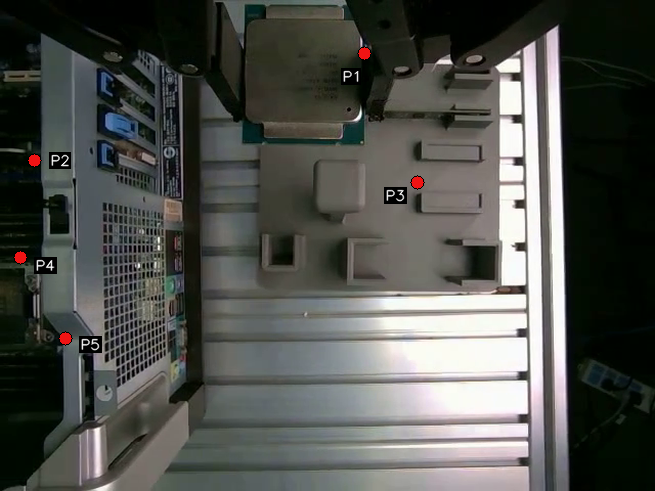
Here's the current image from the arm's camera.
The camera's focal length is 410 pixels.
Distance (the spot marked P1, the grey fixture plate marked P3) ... 231 millimetres
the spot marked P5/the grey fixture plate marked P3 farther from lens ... the grey fixture plate marked P3
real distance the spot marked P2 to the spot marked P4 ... 102 millimetres
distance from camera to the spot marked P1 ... 147 millimetres
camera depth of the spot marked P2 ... 302 millimetres
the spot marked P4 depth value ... 350 millimetres
